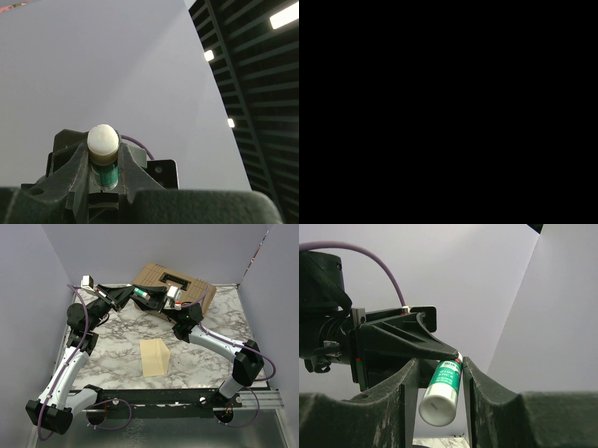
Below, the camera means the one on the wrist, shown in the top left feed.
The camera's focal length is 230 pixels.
how far is the hand from the glue stick at column 104, row 171 at the finger tips
(in centimetres) Digits only. Answer: 1.6
